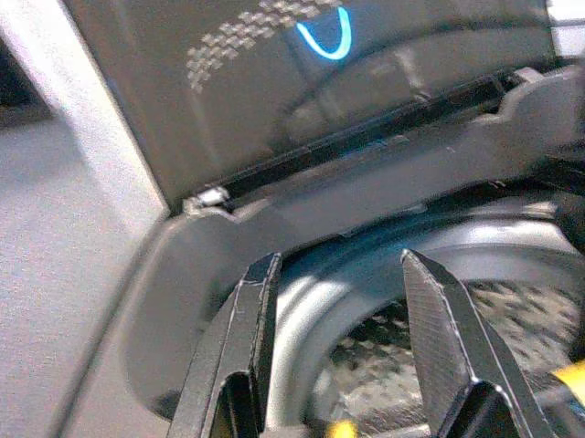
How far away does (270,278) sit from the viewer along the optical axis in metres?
0.09

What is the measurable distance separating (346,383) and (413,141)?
32.9 cm

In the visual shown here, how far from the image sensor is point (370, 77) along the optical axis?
1.247 feet

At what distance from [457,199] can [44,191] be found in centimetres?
51.2

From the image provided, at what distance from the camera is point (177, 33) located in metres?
0.35

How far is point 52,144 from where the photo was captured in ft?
1.69

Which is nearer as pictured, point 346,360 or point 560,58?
point 560,58

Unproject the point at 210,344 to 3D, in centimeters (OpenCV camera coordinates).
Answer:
(-1.7, 2.6, 7.4)

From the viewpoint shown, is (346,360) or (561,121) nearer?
(561,121)

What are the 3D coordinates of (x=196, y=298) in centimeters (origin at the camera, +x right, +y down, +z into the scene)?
(-8.9, 7.3, 32.7)

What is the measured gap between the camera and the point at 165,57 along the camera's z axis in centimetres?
35.6

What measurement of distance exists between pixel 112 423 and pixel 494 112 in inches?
15.78

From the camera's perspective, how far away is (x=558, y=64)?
36.7 centimetres

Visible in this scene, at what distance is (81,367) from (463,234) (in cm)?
40.7

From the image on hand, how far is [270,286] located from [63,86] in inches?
23.20

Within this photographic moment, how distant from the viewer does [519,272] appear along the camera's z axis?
43.0cm

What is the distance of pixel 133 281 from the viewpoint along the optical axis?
28.7cm

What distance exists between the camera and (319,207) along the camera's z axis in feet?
1.30

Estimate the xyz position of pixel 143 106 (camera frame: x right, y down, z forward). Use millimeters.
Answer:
(-152, -110, 366)

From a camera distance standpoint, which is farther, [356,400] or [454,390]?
[356,400]

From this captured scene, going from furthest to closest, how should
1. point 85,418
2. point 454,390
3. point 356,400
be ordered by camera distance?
1. point 356,400
2. point 85,418
3. point 454,390

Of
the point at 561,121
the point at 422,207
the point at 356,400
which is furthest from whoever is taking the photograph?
the point at 356,400

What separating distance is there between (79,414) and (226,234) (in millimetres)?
213
